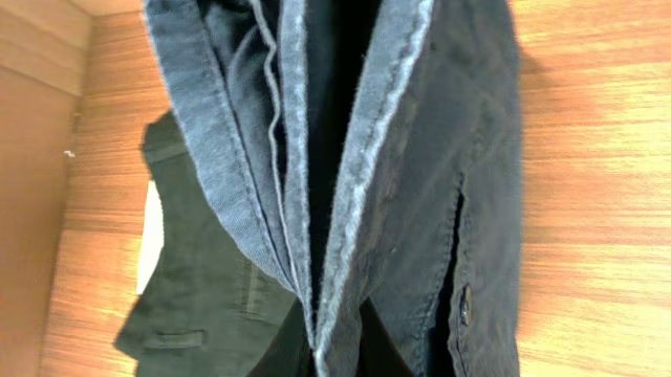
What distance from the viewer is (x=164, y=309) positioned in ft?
0.930

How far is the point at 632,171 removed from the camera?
253 mm

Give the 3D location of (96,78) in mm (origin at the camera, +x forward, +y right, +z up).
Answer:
(425, -303, 141)

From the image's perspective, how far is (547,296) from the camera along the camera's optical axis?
261 mm

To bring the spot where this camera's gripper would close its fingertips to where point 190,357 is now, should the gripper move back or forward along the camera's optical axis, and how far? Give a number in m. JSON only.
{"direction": "forward", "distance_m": 0.173}

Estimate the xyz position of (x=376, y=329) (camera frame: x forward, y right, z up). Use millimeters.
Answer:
(71, 8, -29)

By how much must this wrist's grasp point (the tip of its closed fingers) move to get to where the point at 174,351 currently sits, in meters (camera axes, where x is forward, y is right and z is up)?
(0.177, -0.129, -0.097)

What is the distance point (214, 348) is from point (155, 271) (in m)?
0.090

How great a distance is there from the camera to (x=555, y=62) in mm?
277

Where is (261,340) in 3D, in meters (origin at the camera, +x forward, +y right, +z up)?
(0.253, -0.056, -0.113)

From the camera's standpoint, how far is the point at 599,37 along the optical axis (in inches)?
10.58

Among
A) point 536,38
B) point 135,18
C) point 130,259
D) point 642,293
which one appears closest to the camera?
point 642,293

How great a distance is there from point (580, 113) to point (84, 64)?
554 millimetres

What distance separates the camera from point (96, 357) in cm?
37.7

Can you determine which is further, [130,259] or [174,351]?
[130,259]

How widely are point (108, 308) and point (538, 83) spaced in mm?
489

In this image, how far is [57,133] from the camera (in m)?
0.409

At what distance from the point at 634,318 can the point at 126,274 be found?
0.471 metres

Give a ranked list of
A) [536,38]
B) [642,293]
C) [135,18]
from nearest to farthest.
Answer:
[642,293] < [536,38] < [135,18]

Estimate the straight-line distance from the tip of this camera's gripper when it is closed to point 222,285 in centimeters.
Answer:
20.6

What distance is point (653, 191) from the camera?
24.8 cm

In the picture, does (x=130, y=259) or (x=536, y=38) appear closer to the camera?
(x=536, y=38)

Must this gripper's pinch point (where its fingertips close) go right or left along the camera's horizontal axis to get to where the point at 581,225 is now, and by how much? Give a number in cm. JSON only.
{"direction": "right", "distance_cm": 19.0}

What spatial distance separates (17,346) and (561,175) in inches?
22.76

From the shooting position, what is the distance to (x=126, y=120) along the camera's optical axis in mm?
403

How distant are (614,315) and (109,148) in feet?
1.718
